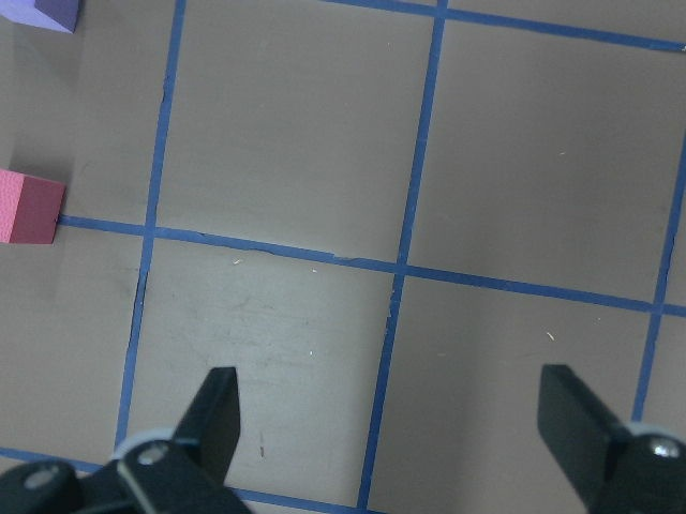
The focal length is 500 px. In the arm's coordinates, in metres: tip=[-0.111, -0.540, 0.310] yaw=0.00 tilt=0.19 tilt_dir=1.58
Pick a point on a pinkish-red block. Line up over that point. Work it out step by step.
Pinkish-red block: at (29, 198)
Going straight down, the gripper lands at: (373, 290)
Gap right in the image ≈ -0.294 m
Gap up in the image ≈ 0.087 m
Image right, in the arm's axes = (cos(yaw), sin(yaw)) = (cos(0.00), sin(0.00)) = (1.000, 0.000)
Image up, in the arm's axes = (-sin(yaw), cos(yaw)) = (0.000, 1.000)
Move = gap right × image right + gap up × image up = -0.294 × (1.000, 0.000) + 0.087 × (0.000, 1.000) = (-0.294, 0.087) m
Target = tip + move = (-0.111, -0.540) + (-0.294, 0.087) = (-0.405, -0.453) m
Distance to move = √((-0.294)² + 0.087²) = 0.307 m
Already lined up (within 0.02 m)? 0.307 ≥ 0.02, so no
